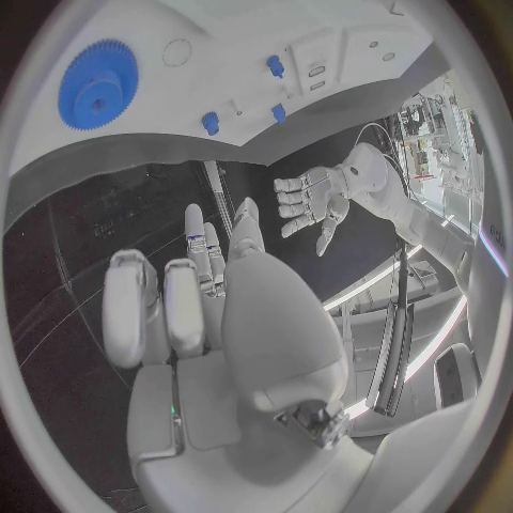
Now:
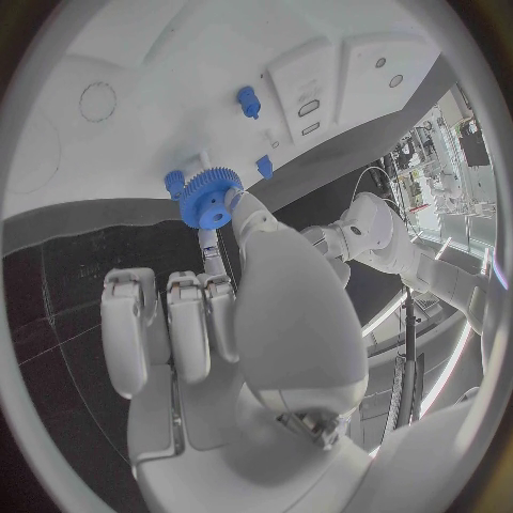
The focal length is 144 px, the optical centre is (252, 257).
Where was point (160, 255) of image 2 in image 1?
[170, 205]
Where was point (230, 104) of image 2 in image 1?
[261, 65]
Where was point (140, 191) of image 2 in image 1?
[180, 128]
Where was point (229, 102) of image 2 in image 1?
[261, 64]
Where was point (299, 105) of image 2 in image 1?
[310, 69]
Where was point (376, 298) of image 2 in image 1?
[375, 253]
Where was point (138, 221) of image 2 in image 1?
[169, 159]
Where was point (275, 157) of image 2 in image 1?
[287, 106]
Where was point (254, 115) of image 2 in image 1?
[280, 75]
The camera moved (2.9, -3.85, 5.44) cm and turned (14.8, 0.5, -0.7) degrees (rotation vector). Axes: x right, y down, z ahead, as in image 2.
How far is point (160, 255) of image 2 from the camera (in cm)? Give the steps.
In image 1: (170, 205)
Lens distortion: too large to triangulate
Estimated depth ≈ 62.3 cm
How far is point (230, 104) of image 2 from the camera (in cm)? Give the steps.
In image 1: (261, 65)
Lens distortion: too large to triangulate
Estimated depth ≈ 9.0 cm
